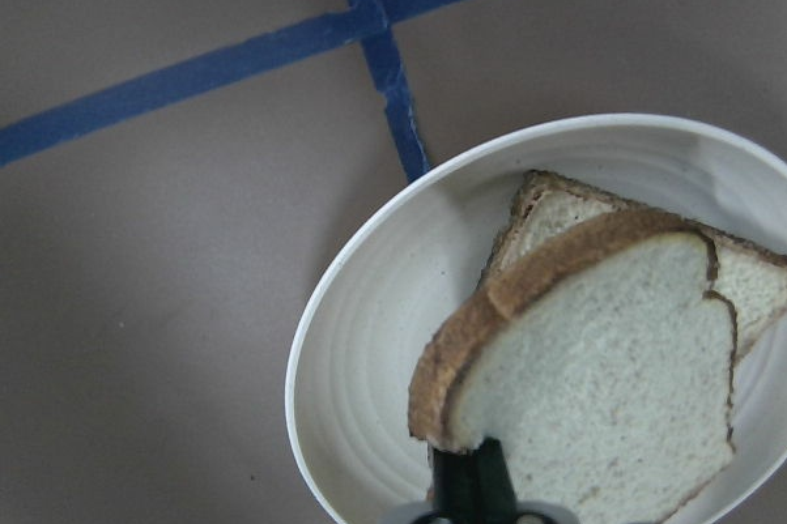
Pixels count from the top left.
Q: What is the bread located at column 602, row 362's position relative to the fingertips, in the tool frame?
A: right: 4 cm, up: 3 cm, forward: 2 cm
Q: What is the plate located at column 341, row 362's position relative to the fingertips, in the tool frame?
A: left: 4 cm, up: 1 cm, forward: 6 cm
